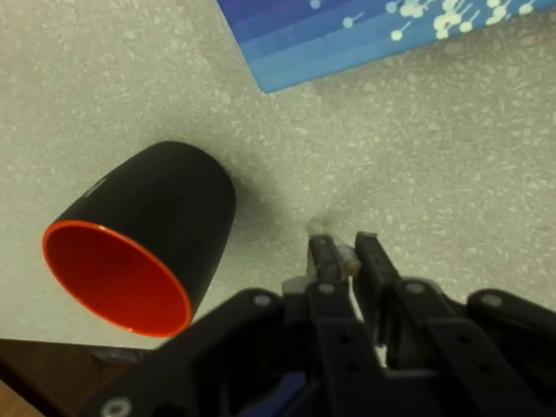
Ranking pixel (34, 208) and the mug seen at (169, 203) by distance from the camera, which comes out farther?
Pixel (34, 208)
what is distance of pixel (58, 286) to the camera
0.465 metres
Looking at this photo, is pixel (104, 165) or pixel (131, 105) farther from where the picture was taken?
Pixel (104, 165)
From this vantage point, how far off is pixel (55, 78)?
0.279 metres
Distance of pixel (490, 349) from the lens?
0.096 metres
So is pixel (492, 32) further from the camera than 0.08 metres, would you say? (Y/N)
Y
Can you measure the mug seen at (169, 203) to pixel (104, 165)?
0.110 metres
